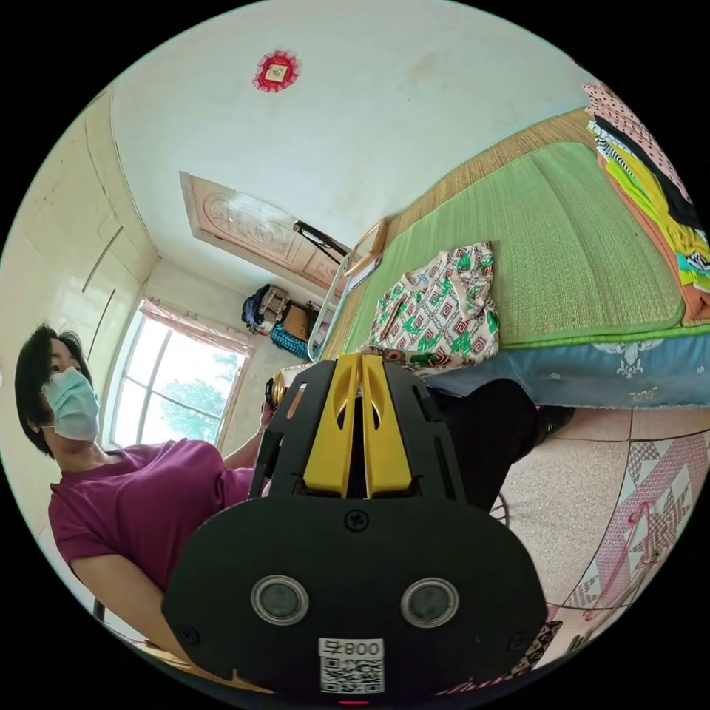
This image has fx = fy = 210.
Question: Under 40 mm from the camera, point x=403, y=463? Answer yes or no.
Answer: no

Question: Point x=238, y=427 is further than point x=259, y=208 by how much in millimetres? A rough figure will do.
Answer: 1631 mm

Question: What's the depth of point x=404, y=289 in this frame in millimetres? A rough figure will do.
Answer: 762 mm

Question: how about point x=350, y=222, is it farther than 3000 mm from the camera
Answer yes or no.
Answer: no

Question: What depth does the camera see point x=398, y=331 at in millimetres? A rough figure will do.
Answer: 703 mm

Question: Depth reading at point x=389, y=296 in millimetres? A rough figure will do.
Answer: 847 mm

Question: what is distance between point x=404, y=289 and point x=398, y=331
Answer in millimetres. A rough figure will do.
Answer: 188 mm

Question: What's the 3D distance point x=238, y=427 to point x=259, y=208 in millimetres? A rough figure will do.
Answer: 3182 mm

